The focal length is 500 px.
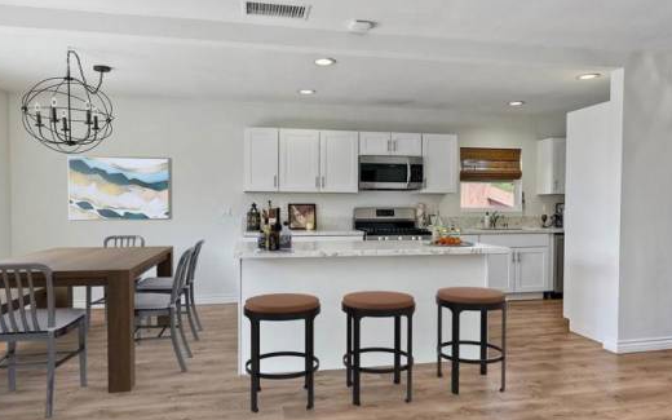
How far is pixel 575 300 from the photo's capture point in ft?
14.8

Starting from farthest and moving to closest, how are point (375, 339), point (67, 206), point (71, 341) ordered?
1. point (67, 206)
2. point (71, 341)
3. point (375, 339)

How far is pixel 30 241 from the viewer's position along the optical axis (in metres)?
5.67

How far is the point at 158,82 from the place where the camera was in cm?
501

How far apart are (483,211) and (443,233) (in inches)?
123

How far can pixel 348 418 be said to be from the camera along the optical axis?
2792 mm

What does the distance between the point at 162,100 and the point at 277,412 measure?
4.11 meters

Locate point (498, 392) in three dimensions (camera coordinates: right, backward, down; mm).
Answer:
(1029, -3131, 1154)

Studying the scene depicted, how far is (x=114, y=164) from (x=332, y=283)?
3.44 metres

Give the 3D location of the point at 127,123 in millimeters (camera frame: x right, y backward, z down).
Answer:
(-2325, -5751, -965)

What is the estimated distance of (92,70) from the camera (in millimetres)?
4574

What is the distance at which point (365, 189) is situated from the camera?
5.95 metres

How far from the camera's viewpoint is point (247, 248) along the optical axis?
11.6 ft

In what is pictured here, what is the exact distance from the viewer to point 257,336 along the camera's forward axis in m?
2.87

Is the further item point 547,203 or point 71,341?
point 547,203

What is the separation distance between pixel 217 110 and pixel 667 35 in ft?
14.5

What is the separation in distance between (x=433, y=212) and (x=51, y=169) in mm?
4468

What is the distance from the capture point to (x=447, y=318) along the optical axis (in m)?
3.71

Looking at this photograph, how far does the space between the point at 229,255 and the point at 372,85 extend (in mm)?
2541

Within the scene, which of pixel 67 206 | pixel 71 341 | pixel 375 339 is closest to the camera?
pixel 375 339

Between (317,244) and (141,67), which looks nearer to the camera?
(317,244)

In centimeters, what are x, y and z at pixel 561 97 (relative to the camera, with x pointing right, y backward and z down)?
(250, -549, -124)

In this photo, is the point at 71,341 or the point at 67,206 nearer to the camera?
the point at 71,341
